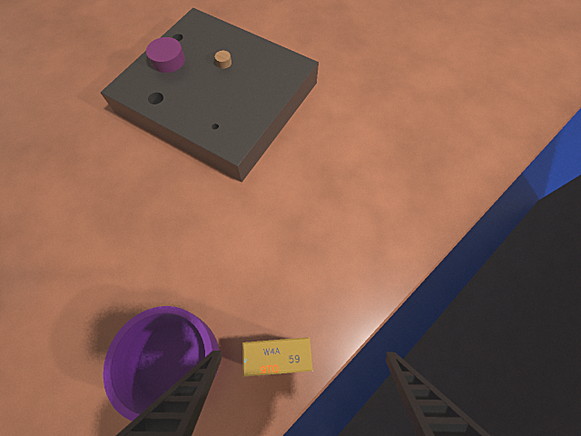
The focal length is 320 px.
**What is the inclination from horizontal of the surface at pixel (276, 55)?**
about 0°

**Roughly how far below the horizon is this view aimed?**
about 67°

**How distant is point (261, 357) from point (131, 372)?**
about 10.8 cm

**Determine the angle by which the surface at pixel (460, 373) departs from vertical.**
about 0°

